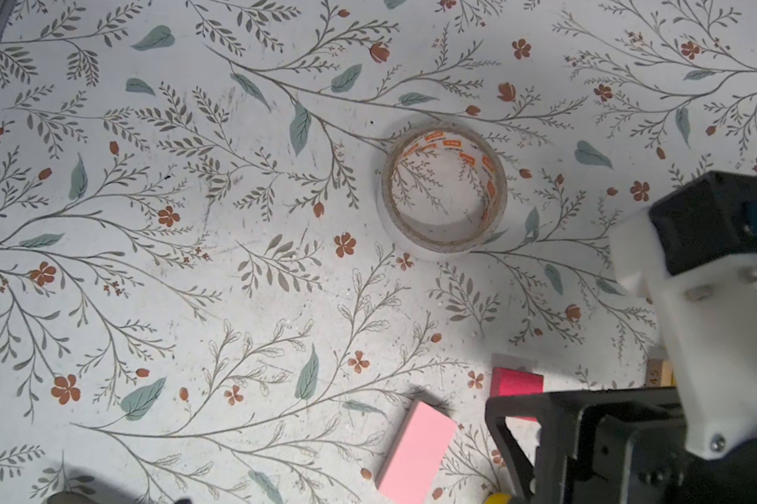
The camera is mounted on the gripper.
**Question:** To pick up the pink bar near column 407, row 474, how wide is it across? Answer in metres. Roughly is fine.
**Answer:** approx. 0.03 m

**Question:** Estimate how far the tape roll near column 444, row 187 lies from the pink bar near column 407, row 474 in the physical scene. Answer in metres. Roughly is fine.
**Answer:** approx. 0.19 m

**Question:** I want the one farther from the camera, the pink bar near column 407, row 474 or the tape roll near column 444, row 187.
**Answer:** the tape roll

